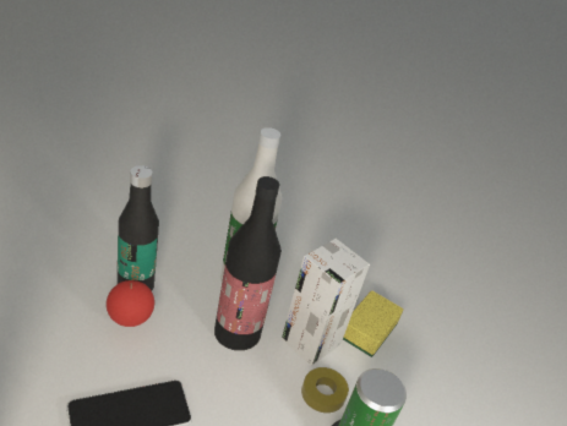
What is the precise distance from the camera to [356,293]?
970 millimetres

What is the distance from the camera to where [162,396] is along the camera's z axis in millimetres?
913

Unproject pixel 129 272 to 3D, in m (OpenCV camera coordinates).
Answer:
(-0.241, 0.094, 1.022)

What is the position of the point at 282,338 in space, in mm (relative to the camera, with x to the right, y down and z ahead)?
(-2, 204, 1039)

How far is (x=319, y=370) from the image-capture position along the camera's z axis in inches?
38.67

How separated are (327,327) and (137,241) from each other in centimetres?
31.3

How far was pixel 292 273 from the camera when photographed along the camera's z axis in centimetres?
116.7

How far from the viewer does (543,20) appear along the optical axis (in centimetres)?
260.0

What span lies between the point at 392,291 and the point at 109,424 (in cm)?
55.1

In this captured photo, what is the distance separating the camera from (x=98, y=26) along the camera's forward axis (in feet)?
5.862

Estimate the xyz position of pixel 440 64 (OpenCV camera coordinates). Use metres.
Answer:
(0.499, -0.473, 2.042)

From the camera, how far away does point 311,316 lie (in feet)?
3.164

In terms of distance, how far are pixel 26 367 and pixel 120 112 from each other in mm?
712

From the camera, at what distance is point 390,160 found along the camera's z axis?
153.2 cm

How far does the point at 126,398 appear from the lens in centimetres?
90.0
